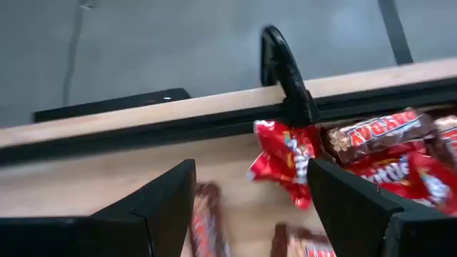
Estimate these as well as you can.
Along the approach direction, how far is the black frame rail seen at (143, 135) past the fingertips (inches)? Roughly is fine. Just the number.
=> 4
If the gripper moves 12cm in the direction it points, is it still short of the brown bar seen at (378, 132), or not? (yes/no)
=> no
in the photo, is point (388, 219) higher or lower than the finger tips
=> lower
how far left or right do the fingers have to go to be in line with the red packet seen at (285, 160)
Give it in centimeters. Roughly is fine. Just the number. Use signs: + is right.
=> 3
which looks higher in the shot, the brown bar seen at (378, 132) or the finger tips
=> the brown bar seen at (378, 132)
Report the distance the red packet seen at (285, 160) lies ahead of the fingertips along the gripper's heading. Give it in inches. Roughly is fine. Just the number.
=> 3
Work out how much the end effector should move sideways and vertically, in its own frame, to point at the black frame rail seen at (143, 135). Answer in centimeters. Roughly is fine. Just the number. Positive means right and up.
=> -10, -3
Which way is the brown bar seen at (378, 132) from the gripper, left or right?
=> right
